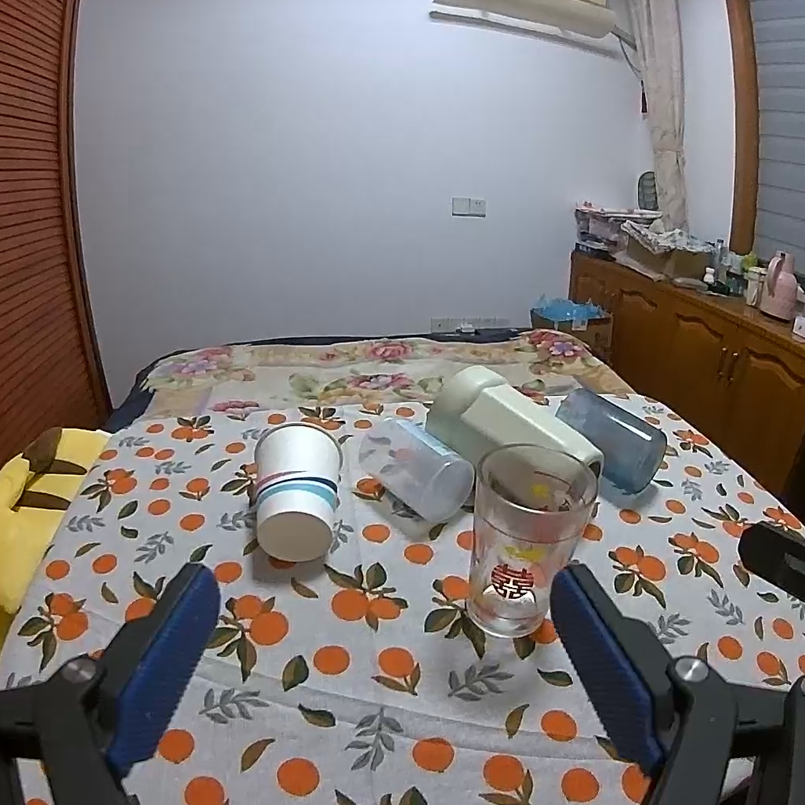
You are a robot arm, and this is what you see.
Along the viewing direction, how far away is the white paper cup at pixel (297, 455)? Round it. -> 0.34 m from the camera.
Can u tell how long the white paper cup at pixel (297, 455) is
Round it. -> Roughly 0.10 m.
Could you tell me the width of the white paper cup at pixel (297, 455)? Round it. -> About 0.06 m.
